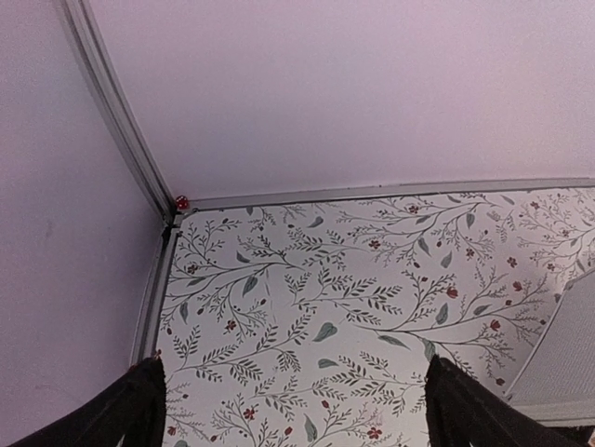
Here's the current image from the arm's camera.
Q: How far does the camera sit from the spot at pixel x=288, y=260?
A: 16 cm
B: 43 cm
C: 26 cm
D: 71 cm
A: B
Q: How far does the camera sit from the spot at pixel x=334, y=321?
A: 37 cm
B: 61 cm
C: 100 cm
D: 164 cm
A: A
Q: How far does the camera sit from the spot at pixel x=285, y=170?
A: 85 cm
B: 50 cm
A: B
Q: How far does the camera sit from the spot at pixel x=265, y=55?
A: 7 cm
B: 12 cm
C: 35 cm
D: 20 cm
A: C
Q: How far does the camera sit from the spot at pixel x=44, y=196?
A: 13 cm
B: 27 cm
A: B
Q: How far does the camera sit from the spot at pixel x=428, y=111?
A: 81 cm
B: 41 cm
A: B
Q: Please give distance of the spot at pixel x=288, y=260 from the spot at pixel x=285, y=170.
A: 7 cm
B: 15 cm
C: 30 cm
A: B
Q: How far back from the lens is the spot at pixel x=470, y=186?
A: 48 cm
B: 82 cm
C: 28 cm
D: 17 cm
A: A
